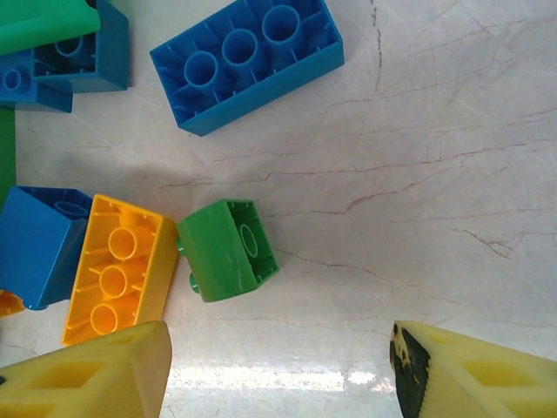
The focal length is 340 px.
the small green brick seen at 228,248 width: 0.031 meters
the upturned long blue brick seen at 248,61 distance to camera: 0.117 meters
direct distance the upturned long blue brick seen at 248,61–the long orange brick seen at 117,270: 0.094 meters
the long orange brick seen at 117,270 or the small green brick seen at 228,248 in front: the small green brick
